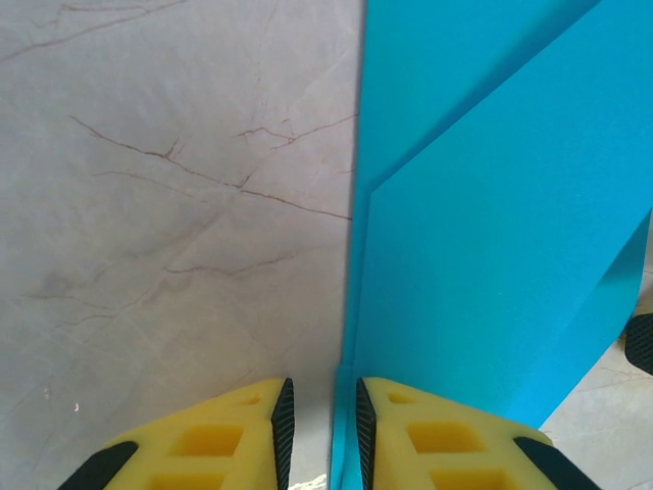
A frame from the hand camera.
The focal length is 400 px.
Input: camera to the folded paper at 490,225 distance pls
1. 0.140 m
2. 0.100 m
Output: 2. 0.100 m
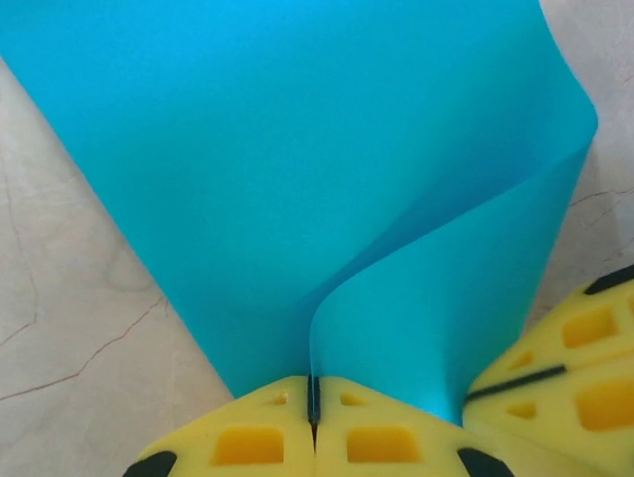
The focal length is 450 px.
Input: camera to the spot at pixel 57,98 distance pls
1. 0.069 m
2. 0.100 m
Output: 1. 0.069 m
